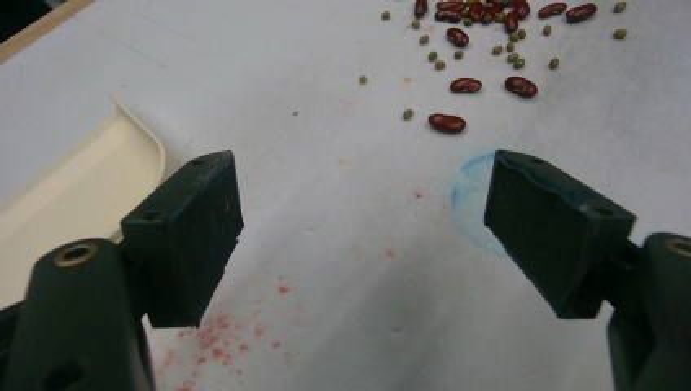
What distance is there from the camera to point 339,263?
14.4 cm

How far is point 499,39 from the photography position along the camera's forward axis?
0.628 feet

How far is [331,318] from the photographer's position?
134mm

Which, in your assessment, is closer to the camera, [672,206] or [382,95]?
[672,206]

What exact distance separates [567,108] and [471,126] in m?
0.043

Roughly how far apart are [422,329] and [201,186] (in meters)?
0.089

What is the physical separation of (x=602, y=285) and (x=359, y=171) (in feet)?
0.348

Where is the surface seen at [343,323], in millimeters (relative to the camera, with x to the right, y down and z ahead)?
(-1, 48, 132)

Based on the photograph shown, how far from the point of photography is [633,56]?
0.551 ft

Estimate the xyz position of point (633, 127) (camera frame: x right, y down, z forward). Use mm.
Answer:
(122, -29, 149)

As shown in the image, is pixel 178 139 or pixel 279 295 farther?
pixel 178 139

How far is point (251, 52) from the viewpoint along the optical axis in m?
0.231

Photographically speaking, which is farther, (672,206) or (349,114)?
(349,114)

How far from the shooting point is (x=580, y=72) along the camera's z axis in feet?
0.555

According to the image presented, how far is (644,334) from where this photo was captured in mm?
64

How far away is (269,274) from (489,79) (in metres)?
0.143

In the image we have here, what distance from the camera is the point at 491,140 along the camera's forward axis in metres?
0.160

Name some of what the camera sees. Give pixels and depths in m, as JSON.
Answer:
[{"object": "dustpan", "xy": [74, 196], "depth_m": 0.193}]
